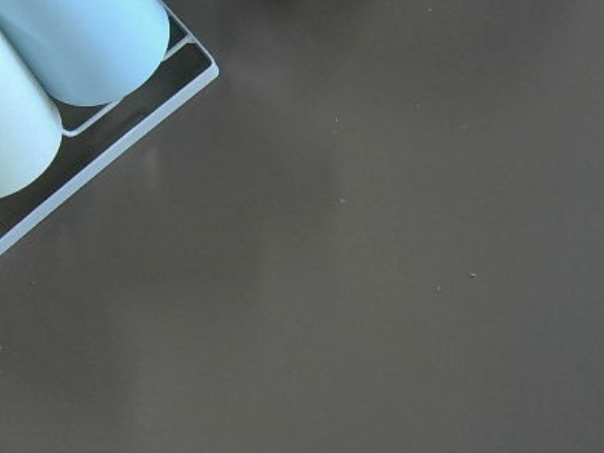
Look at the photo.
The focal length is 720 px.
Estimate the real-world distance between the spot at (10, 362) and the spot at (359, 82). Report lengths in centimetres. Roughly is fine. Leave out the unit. 27
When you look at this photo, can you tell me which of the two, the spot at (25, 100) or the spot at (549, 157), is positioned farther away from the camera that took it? spot at (549, 157)
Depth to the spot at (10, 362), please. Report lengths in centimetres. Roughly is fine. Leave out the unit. 43
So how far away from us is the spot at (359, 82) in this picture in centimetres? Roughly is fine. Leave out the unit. 45
